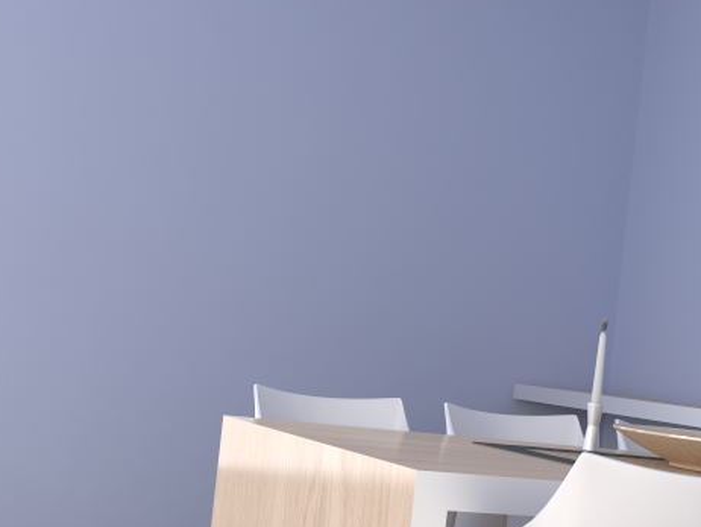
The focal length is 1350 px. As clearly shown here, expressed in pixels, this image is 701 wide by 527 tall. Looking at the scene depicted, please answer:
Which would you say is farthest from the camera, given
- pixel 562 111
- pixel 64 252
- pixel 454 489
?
pixel 562 111

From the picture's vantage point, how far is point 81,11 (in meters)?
4.84

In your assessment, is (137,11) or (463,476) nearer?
(463,476)

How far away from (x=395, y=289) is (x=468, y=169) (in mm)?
582

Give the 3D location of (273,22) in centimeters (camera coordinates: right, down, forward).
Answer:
(-29, -92, 516)

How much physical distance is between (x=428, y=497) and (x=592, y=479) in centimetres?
30

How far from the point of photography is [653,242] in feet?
18.5

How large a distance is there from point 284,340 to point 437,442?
2.07 metres

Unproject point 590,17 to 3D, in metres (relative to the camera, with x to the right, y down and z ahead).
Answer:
(1.00, -1.02, 5.76)

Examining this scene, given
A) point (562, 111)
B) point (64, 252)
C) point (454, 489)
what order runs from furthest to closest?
point (562, 111) > point (64, 252) > point (454, 489)

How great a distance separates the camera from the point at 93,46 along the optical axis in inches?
191

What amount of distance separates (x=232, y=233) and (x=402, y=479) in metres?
2.79

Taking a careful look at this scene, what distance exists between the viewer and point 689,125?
18.2 feet

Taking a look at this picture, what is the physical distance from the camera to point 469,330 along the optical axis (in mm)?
5507

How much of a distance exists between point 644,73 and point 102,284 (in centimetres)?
252

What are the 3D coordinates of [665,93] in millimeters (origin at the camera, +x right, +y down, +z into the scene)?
(1293, -697, 5712)

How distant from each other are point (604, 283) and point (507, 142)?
0.75 m

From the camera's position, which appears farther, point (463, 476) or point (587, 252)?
point (587, 252)

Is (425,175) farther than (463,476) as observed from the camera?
Yes

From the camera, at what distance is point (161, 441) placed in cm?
495

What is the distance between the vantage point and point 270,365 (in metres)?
5.14

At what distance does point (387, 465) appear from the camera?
245cm

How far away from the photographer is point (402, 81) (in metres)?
5.39
